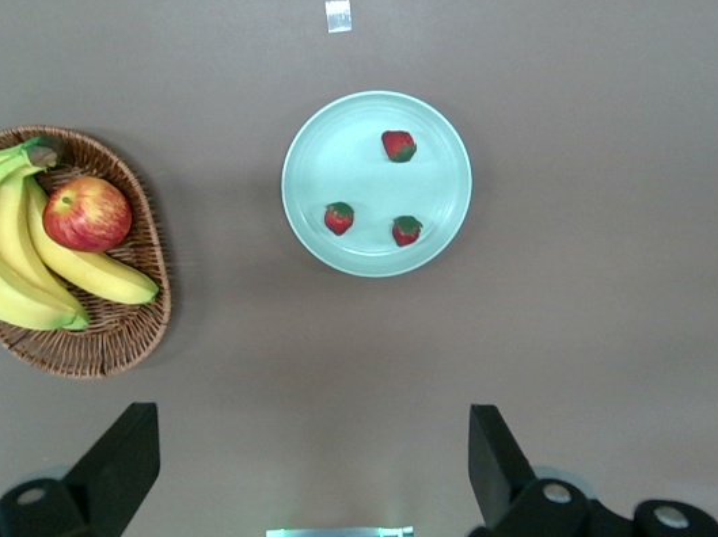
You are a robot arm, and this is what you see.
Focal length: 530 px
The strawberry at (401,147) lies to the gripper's right.
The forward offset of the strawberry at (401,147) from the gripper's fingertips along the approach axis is 0.374 m.
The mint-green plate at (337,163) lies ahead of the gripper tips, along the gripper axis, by 0.404 m.
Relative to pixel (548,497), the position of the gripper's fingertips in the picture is higher.
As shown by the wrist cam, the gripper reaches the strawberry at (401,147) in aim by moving up.
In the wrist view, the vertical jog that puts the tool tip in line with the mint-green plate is 0.084 m up.
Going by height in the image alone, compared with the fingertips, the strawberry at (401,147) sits higher.
